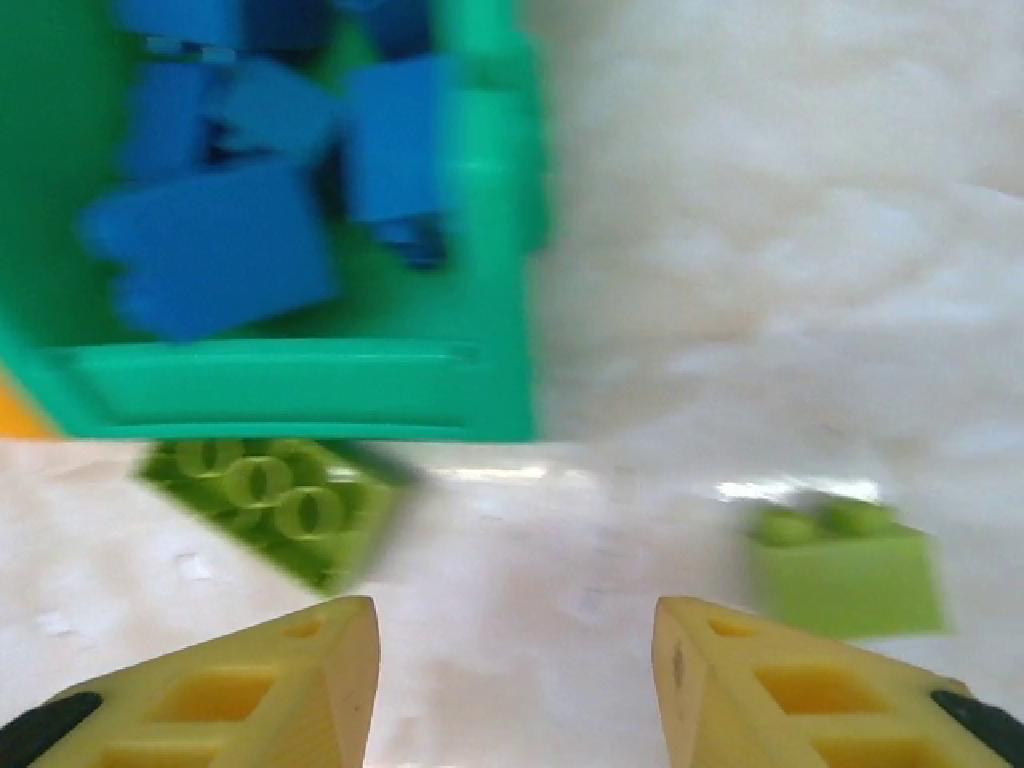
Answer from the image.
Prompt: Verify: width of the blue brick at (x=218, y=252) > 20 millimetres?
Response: Yes

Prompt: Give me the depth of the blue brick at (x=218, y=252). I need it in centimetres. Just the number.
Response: 13.4

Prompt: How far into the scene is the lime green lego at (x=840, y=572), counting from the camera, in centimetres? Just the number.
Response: 12.8

